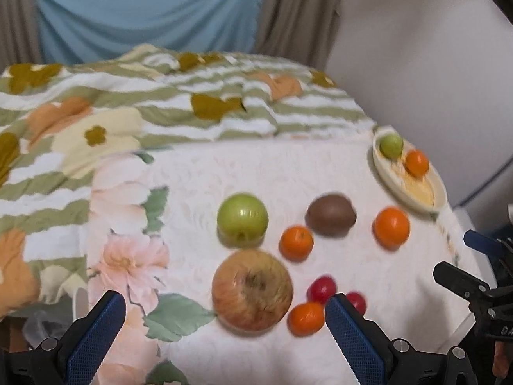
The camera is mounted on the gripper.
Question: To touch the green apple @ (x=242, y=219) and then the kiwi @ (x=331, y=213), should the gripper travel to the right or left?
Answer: Right

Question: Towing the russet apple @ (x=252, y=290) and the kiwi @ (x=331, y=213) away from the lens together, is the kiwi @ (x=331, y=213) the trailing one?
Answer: No

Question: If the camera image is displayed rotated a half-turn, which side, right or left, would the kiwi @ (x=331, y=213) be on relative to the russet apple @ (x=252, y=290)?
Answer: Left

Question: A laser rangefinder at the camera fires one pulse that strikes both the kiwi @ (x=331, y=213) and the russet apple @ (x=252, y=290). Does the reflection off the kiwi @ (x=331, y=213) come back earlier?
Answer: No

